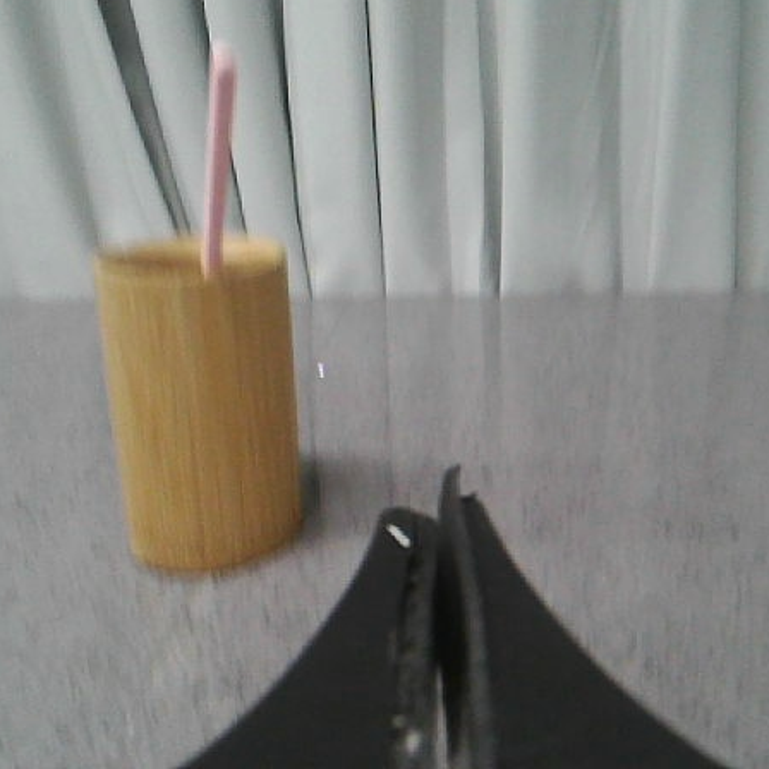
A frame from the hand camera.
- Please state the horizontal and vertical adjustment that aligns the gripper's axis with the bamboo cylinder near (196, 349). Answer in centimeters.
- It's 9.3 centimeters left and 5.2 centimeters down.
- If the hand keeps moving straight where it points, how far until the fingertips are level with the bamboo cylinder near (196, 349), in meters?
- The bamboo cylinder near (196, 349) is 0.217 meters ahead.
